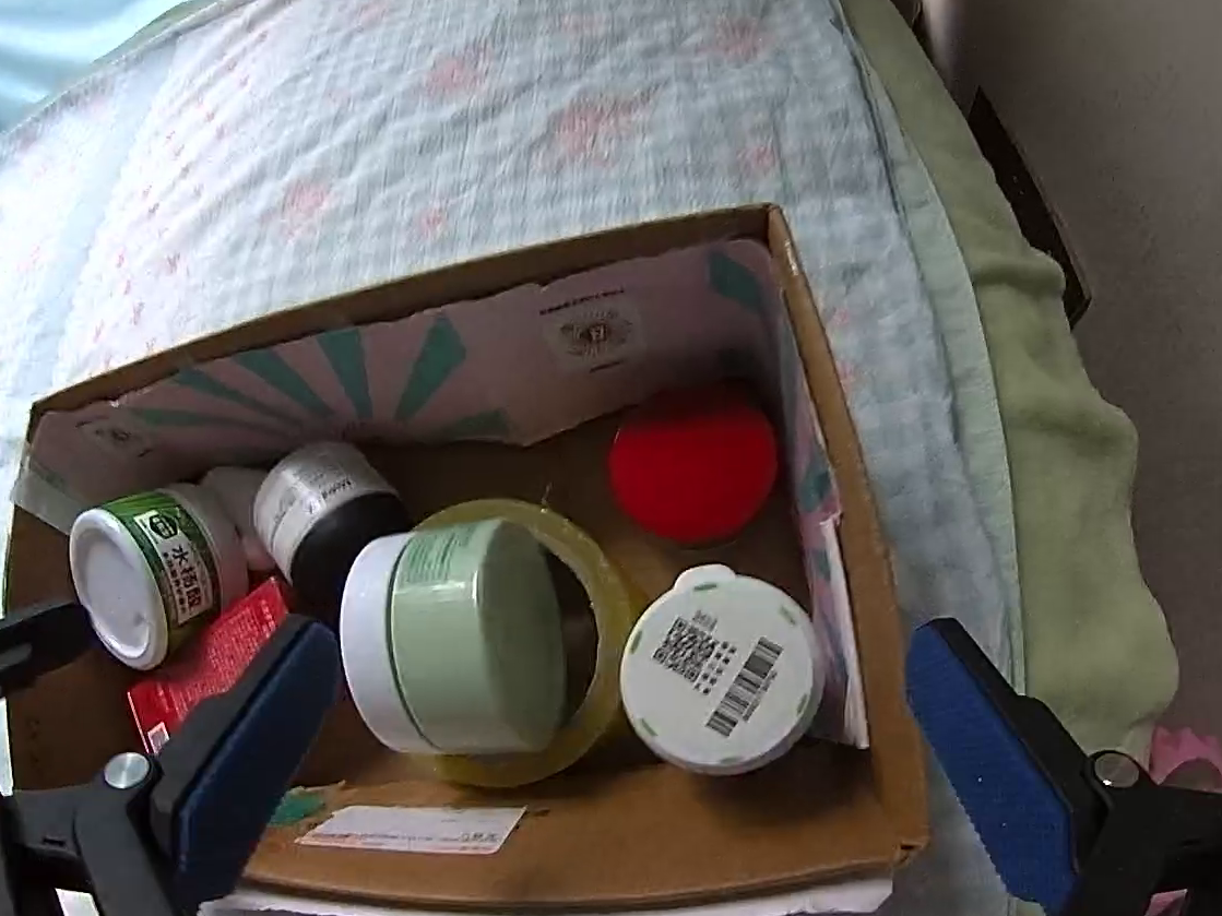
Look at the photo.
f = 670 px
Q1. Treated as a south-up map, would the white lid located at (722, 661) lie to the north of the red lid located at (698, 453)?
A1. yes

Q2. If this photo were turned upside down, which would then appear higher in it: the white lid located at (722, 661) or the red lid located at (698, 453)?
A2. the white lid

